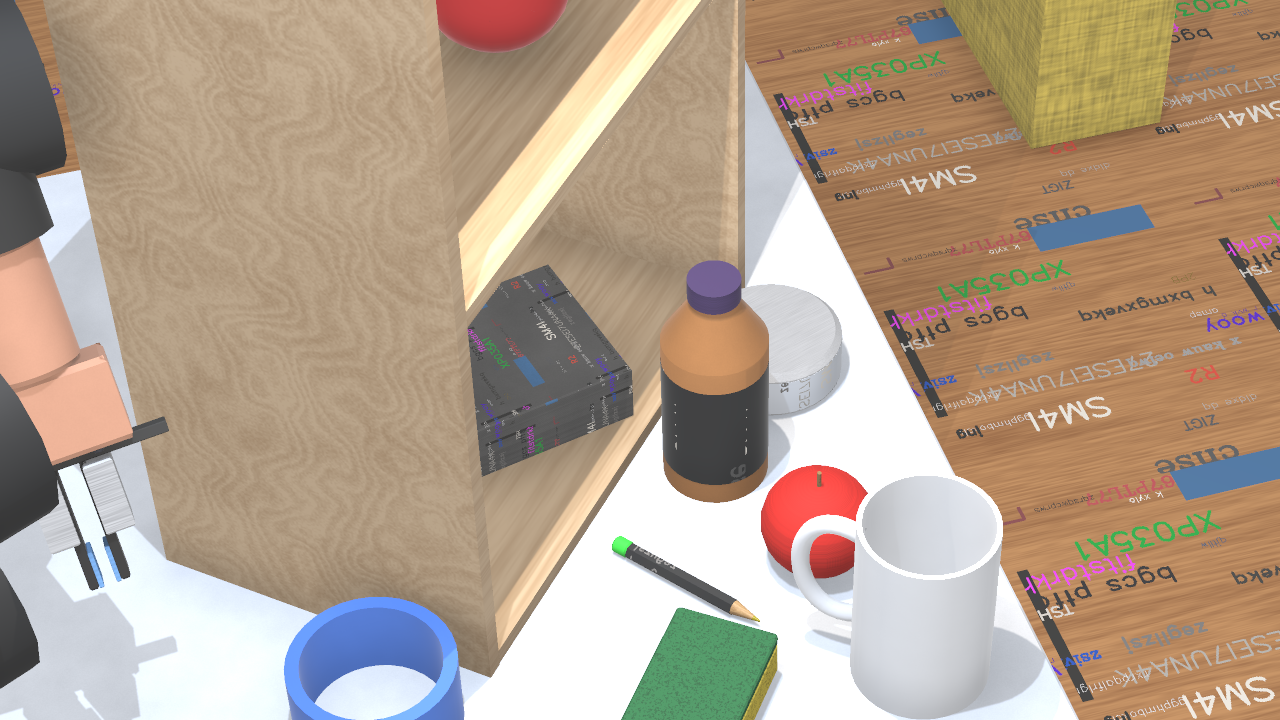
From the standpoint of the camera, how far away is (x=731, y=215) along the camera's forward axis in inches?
64.63

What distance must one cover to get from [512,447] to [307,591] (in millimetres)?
149

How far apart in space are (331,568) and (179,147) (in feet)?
0.931

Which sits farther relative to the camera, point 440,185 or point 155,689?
point 155,689

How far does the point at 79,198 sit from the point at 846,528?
621 mm

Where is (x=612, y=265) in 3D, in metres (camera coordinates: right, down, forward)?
(-0.017, -0.059, 1.699)

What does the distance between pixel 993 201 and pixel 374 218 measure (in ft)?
5.105

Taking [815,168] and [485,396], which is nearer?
[485,396]

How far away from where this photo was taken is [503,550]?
1.530 m

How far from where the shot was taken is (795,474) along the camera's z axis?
4.940 feet

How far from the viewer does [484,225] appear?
1.347 metres

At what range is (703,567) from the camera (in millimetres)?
1531

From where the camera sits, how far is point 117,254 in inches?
54.19

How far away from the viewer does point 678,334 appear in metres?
1.501

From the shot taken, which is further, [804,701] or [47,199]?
[47,199]

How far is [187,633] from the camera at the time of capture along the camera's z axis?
1506mm

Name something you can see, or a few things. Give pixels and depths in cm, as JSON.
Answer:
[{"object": "bottle", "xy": [714, 389], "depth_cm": 150.2}, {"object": "pencil", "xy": [681, 578], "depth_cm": 151.4}]

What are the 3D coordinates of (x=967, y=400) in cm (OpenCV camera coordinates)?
(30.6, 3.8, 254.5)
